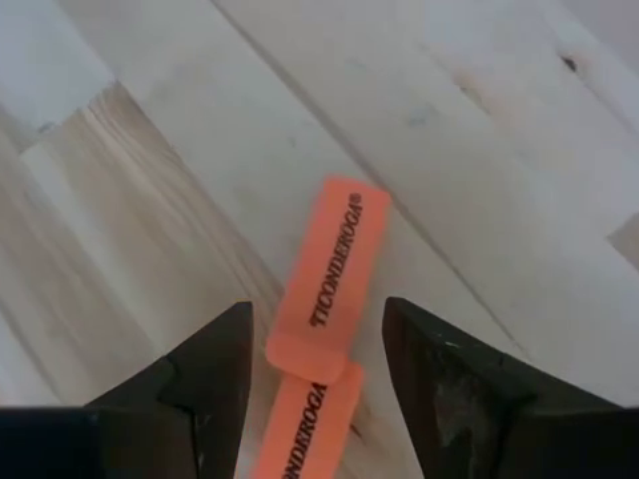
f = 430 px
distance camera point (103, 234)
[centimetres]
It's roughly 13.7 cm from the lens.

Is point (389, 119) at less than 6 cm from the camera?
nope

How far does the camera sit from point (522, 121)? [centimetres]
It's 14.5 cm away.

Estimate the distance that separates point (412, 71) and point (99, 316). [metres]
Best guess: 0.131 m.

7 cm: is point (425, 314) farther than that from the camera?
yep

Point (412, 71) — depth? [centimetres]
Somewhere near 14.8 cm.

